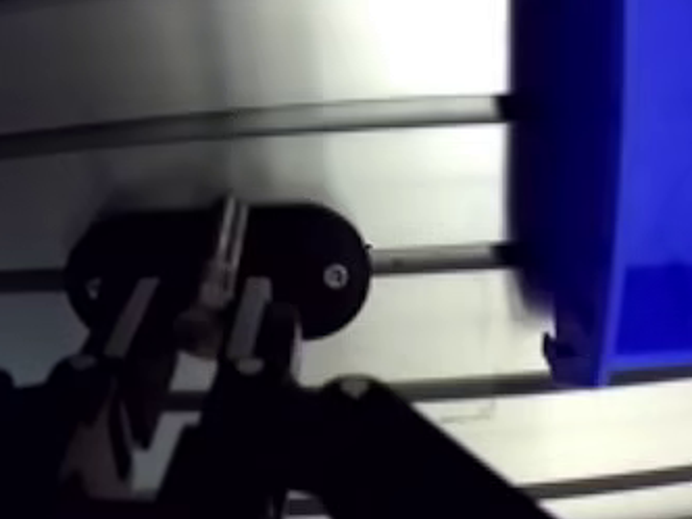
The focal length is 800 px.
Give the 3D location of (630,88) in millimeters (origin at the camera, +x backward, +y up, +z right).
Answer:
(-173, 39, 65)

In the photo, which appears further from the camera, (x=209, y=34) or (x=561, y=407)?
(x=561, y=407)

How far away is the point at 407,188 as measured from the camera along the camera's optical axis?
26.0 centimetres

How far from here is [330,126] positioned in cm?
25.9

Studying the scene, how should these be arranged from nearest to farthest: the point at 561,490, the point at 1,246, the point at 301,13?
the point at 301,13 < the point at 1,246 < the point at 561,490

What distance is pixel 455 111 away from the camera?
0.846 ft

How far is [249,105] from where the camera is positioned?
0.824 feet

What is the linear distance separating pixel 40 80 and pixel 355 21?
107 millimetres

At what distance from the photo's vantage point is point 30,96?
0.251 meters

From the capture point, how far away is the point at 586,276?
0.689 ft

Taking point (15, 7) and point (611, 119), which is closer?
point (611, 119)

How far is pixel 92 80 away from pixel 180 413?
0.122 metres

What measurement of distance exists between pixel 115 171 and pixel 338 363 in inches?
4.02

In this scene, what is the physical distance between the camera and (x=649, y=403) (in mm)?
287

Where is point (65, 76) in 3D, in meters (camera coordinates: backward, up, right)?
(-0.249, 0.060, -0.093)

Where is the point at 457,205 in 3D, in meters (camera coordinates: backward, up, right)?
(-0.262, 0.018, 0.037)

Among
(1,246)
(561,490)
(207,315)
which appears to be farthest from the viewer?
(561,490)

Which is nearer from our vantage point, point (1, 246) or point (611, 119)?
point (611, 119)

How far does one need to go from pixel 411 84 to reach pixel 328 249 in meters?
0.059

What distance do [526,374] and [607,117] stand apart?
126 millimetres

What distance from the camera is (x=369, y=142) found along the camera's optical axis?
25.6 centimetres

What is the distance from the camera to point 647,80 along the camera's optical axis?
24.3cm

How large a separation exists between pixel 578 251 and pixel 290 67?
0.345 feet
